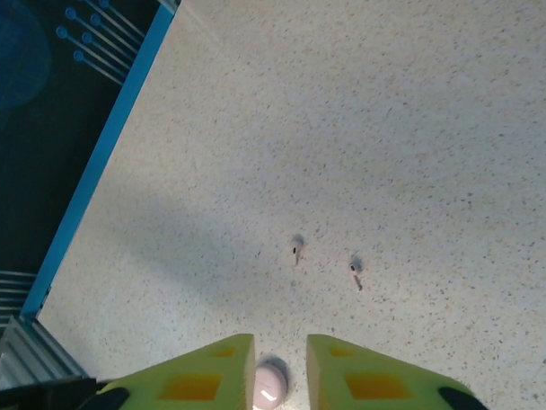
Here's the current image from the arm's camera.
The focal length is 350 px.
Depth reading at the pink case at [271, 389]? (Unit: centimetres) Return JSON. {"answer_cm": 41.3}
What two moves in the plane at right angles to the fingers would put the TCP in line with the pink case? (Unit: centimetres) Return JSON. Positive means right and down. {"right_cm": -0.7, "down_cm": 29.1}
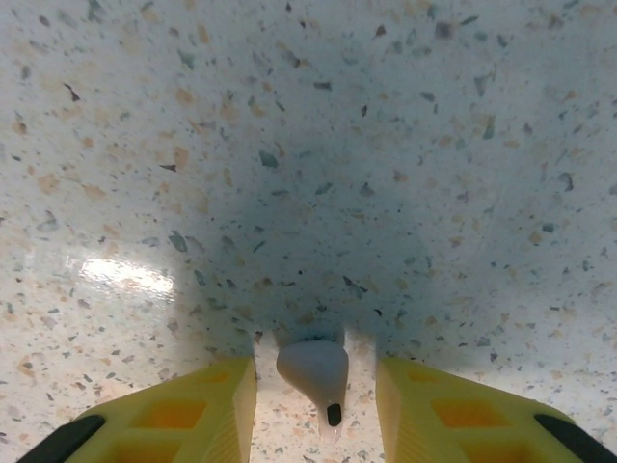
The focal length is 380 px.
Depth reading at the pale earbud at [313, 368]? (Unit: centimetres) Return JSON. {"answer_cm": 8.6}
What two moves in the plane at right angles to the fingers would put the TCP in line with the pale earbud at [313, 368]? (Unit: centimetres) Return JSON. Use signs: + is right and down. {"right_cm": 0.0, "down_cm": -0.6}
